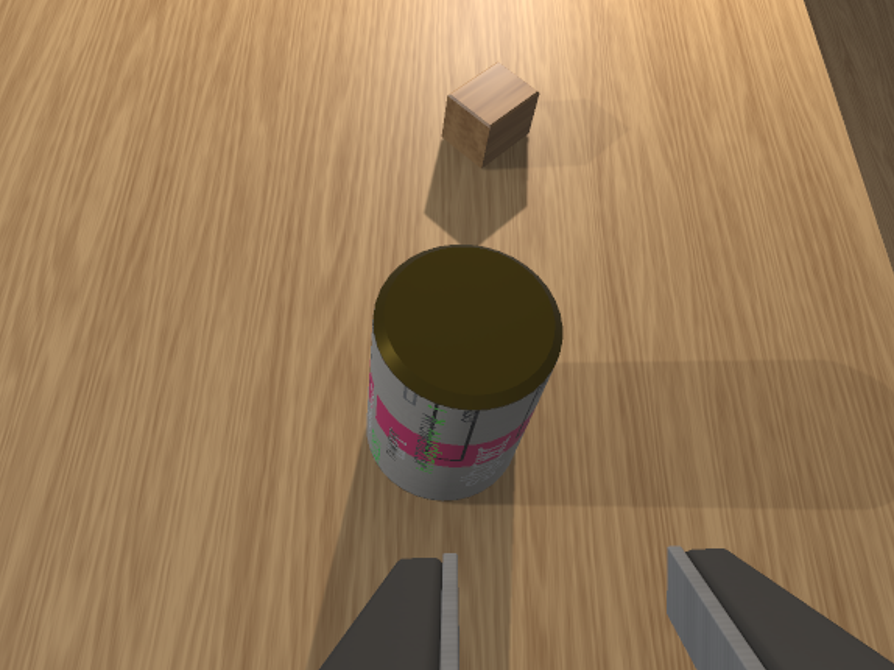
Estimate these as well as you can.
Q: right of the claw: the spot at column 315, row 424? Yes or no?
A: No
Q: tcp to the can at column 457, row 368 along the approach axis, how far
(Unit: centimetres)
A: Around 20.2 cm
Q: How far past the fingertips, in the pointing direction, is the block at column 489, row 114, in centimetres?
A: Around 38.7 cm
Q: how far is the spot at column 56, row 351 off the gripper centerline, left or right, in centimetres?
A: Left: 20.6 cm
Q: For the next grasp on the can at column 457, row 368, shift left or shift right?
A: Left
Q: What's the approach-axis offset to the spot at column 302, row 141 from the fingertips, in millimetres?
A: Around 407 mm
